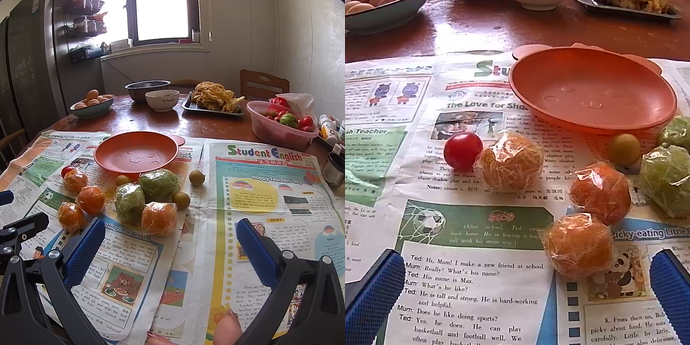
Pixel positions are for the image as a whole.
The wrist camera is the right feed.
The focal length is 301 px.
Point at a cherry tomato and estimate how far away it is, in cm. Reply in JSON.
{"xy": [463, 151], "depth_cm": 21.0}
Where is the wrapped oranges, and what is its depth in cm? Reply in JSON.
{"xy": [579, 246], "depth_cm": 15.3}
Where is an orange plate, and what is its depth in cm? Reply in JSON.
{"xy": [592, 90], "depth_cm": 29.0}
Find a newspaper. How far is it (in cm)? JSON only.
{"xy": [473, 324], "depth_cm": 15.1}
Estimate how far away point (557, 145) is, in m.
0.242
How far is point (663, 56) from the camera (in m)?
0.364
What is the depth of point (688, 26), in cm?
46.1
